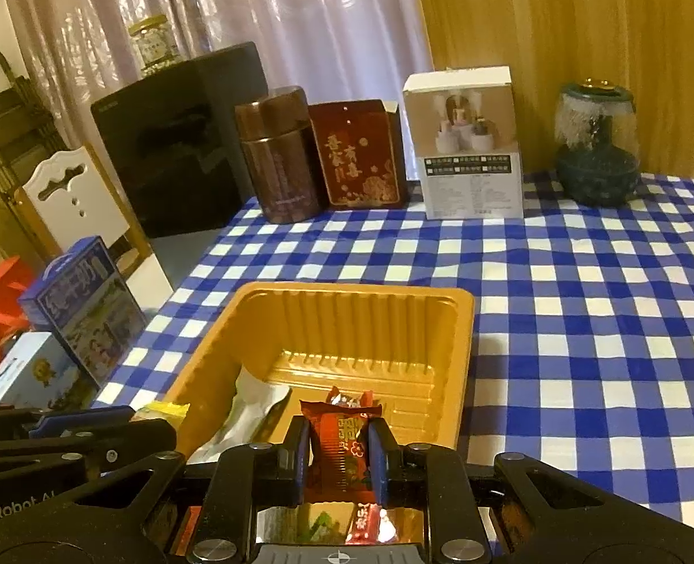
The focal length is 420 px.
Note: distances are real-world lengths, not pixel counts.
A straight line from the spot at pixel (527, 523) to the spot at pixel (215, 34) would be 68.1in long.
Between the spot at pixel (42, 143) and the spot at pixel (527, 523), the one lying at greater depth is the spot at pixel (42, 143).
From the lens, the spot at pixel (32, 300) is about 27.0in away.
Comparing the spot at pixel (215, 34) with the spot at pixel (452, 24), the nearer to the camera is the spot at pixel (452, 24).
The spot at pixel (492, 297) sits 16.5in from the camera.
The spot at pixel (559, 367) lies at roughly 12.8in from the camera.
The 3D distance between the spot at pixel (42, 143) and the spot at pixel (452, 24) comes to 83.8in.
